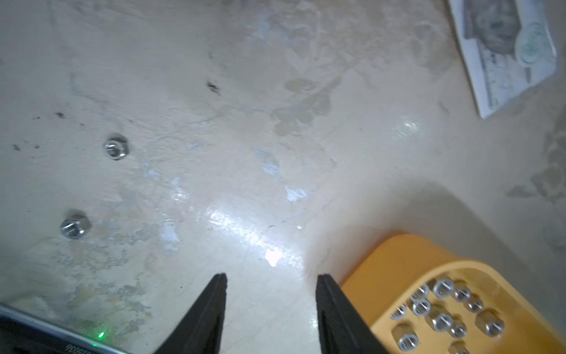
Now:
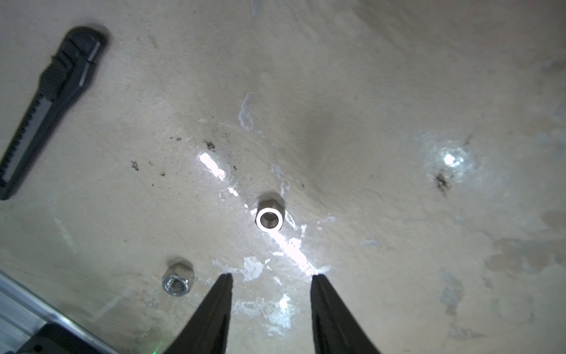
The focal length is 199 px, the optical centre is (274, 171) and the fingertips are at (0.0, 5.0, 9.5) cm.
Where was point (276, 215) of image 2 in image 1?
[123, 148]
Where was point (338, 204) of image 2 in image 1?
[159, 125]
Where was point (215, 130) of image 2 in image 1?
[59, 103]
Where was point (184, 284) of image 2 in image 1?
[78, 228]
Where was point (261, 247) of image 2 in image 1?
[125, 177]
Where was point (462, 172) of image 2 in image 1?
[220, 76]
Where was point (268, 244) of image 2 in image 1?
[128, 173]
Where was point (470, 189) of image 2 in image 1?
[232, 85]
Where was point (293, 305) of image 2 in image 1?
[171, 219]
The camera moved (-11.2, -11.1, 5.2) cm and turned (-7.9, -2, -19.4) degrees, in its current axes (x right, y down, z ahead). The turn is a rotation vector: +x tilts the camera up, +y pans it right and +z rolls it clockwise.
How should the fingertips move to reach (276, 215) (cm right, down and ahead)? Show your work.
In image 1: (123, 148)
Lens distortion: small
With the camera's turn undone = (123, 148) rotated by (7.9, 2, 19.4) degrees = (148, 72)
Shift in y = 72 - 215 = -143 px
Pixels from centre = 72 - 171 = -99 px
Depth = (focal length * move down - pixels from centre * move ahead) / shift = (199 * (-11.1) - (-99) * 5.2) / (-143) = (-2208.9 - (-514.8)) / (-143) = -1694.1 / (-143) = 11.8 cm
Right of the camera ≈ 0.1 cm
Down from the camera ≈ 2.4 cm
Offset = (right, down, depth) - fingertips = (0.1, 2.4, 11.8) - (0.0, 5.0, 9.5) = (0.1, -2.6, 2.3) cm
Between the fingers? no
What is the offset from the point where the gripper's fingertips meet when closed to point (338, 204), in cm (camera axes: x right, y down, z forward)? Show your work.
In image 1: (159, 125)
Lens distortion: small
With the camera's turn undone = (159, 125) rotated by (7.9, 2, 19.4) degrees = (189, 60)
Shift in x = 189 - 338 = -149 px
Pixels from centre = 189 - 274 = -85 px
Depth = (focal length * move right - pixels from centre * move ahead) / shift = (199 * (-11.2) - (-85) * 5.2) / (-149) = (-2228.8 - (-442)) / (-149) = -1786.8 / (-149) = 12.0 cm
Right of the camera ≈ 3.9 cm
Down from the camera ≈ 1.8 cm
Offset = (right, down, depth) - fingertips = (3.9, 1.8, 12.0) - (0.0, 5.0, 9.5) = (3.9, -3.2, 2.5) cm
Between the fingers? no
